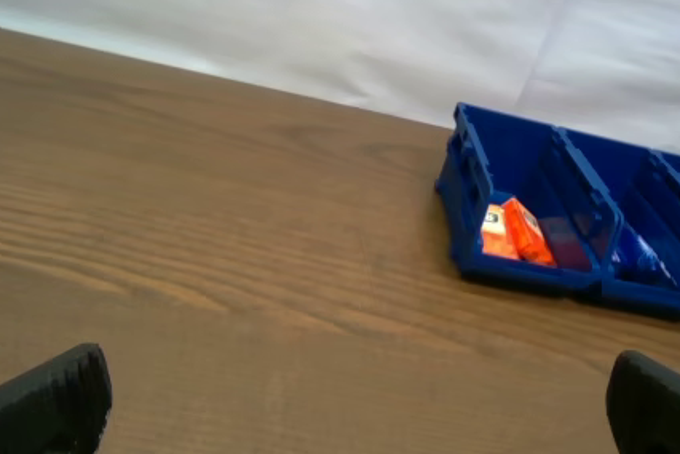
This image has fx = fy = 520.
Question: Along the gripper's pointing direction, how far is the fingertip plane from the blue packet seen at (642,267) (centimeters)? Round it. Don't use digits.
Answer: twenty-seven centimetres

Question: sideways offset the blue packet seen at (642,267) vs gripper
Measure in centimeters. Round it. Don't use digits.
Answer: right by twenty-one centimetres

